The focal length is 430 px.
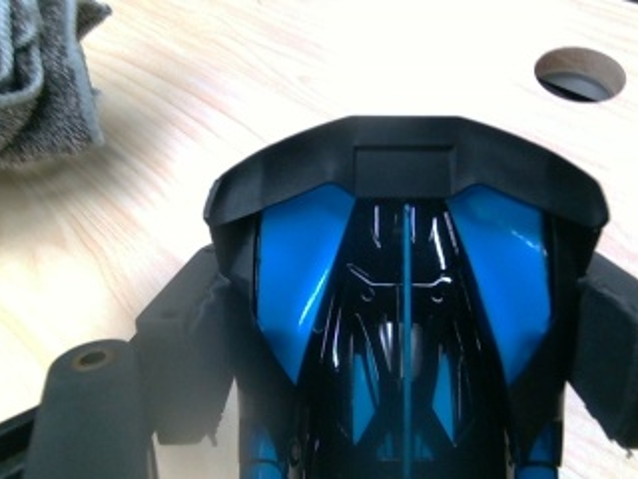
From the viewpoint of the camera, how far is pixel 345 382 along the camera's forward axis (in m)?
0.078

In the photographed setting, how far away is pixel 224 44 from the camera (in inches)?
11.81

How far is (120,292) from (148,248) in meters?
0.024

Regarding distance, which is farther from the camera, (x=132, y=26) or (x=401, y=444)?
(x=132, y=26)

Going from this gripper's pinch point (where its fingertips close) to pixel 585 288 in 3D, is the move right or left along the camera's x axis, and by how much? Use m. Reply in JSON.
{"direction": "right", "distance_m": 0.029}

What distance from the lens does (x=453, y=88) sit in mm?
245

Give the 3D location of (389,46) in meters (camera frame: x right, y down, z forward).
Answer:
(0.046, -0.123, 0.273)

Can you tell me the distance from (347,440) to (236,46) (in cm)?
28.1

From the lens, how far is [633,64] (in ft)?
0.765

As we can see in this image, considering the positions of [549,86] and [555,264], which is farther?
[549,86]

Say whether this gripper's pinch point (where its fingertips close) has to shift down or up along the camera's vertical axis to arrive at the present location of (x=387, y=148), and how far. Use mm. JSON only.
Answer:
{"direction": "up", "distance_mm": 22}

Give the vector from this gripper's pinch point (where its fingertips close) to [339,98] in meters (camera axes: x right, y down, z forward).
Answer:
(-0.005, -0.089, 0.143)

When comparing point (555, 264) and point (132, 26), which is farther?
point (132, 26)

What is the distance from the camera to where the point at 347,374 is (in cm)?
7.8

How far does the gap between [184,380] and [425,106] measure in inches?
8.43

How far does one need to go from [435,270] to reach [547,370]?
26mm

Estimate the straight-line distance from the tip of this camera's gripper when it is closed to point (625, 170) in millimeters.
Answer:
162

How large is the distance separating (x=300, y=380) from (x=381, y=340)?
0.016m

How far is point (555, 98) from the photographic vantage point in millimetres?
229

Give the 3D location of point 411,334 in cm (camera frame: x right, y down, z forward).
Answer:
(1.7, 1.7, 7.6)

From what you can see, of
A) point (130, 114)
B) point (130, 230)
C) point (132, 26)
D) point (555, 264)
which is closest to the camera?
point (555, 264)

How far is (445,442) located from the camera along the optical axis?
76 millimetres

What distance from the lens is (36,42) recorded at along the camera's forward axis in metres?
0.195

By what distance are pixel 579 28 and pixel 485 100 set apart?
0.291ft

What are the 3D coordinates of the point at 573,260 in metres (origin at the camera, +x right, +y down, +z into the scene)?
(0.045, 0.004, 0.073)

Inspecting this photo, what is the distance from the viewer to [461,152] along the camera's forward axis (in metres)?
0.071

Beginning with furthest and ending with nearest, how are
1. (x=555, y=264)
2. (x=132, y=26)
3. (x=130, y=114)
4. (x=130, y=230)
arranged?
(x=132, y=26), (x=130, y=114), (x=130, y=230), (x=555, y=264)
